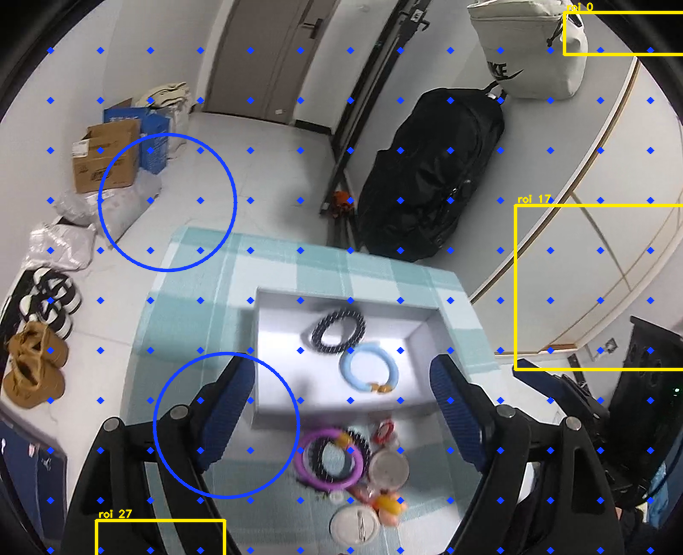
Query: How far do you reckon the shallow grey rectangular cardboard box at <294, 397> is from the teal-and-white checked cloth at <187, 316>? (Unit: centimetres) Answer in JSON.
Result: {"result_cm": 12.5}
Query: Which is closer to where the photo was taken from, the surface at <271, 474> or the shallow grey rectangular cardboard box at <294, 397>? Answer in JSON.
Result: {"result": "surface at <271, 474>"}
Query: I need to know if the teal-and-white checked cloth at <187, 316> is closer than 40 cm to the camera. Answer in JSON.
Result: {"result": true}
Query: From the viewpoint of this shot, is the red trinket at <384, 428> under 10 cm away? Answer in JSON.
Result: {"result": false}
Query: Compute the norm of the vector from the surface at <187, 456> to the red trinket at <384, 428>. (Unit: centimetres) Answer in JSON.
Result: {"result_cm": 19.0}
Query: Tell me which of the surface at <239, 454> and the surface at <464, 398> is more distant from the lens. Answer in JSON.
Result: {"result": "surface at <239, 454>"}
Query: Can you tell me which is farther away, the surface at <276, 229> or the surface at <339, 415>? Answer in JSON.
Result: {"result": "surface at <276, 229>"}
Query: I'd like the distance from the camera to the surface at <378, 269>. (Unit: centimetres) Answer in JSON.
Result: {"result_cm": 37.3}
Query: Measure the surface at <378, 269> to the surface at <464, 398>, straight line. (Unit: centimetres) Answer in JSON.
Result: {"result_cm": 30.3}
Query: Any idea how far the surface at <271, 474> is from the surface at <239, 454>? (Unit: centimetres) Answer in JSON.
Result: {"result_cm": 2.9}
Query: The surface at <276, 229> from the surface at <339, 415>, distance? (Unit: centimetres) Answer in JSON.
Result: {"result_cm": 96.0}
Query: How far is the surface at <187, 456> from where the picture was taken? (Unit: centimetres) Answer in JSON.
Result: {"result_cm": 5.1}
